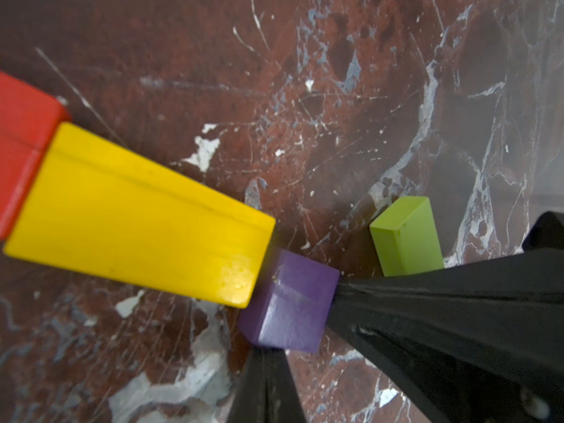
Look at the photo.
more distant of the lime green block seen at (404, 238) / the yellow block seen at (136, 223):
The lime green block.
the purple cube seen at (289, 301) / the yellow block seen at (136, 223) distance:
5.3cm.
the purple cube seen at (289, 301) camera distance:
8.5cm.
